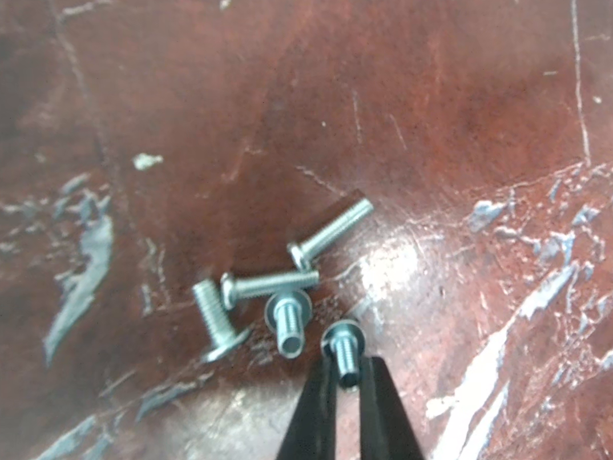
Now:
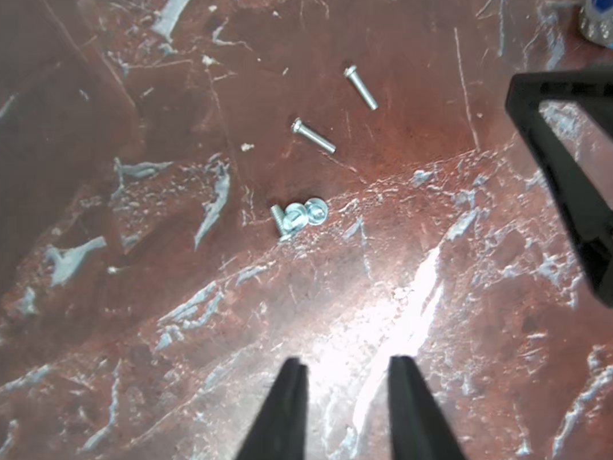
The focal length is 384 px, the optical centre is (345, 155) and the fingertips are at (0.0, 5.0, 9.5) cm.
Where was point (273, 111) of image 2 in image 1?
[201, 85]
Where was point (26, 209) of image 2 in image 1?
out of view
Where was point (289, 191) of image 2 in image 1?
[239, 247]
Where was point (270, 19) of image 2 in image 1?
out of view
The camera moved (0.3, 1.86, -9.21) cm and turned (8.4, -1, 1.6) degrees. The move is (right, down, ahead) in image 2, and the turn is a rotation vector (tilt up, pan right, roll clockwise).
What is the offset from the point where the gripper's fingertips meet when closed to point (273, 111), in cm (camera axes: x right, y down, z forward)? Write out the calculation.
Match in image 1: (201, 85)
Lens distortion: small
Without the rotation = (201, 85) rotated by (-8.4, 1, -1.6) degrees = (210, 146)
Parallax in x = 210 - 273 = -63 px
Pixels from centre = 210 - 345 = -135 px
Depth = (focal length * move right - pixels from centre * move ahead) / parallax = (384 * 0.3 - (-135) * (-9.21)) / (-63) = (115.2 - 1243.35) / (-63) = -1128.15 / (-63) = 17.9 cm
Right of the camera = (x - centre x) * depth / focal length = (273 - 345) * 17.9 / 384 = -3.4 cm
Down from the camera = (y - centre y) * depth / focal length = (111 - 155) * 17.9 / 384 = -2.1 cm
Offset = (right, down, depth) - fingertips = (-3.4, -2.1, 17.9) - (0.0, 5.0, 9.5) = (-3.4, -7.1, 8.4) cm
Between the fingers? no
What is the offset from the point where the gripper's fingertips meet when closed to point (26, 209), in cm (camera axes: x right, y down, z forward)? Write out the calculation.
Match in image 1: out of view, so can't triangulate
Depth: about 15.9 cm
Right of the camera: about -13.3 cm
Down from the camera: about 2.1 cm
Offset = (right, down, depth) - fingertips = (-13.3, 2.1, 15.9) - (0.0, 5.0, 9.5) = (-13.3, -2.9, 6.4) cm
Between the fingers? no
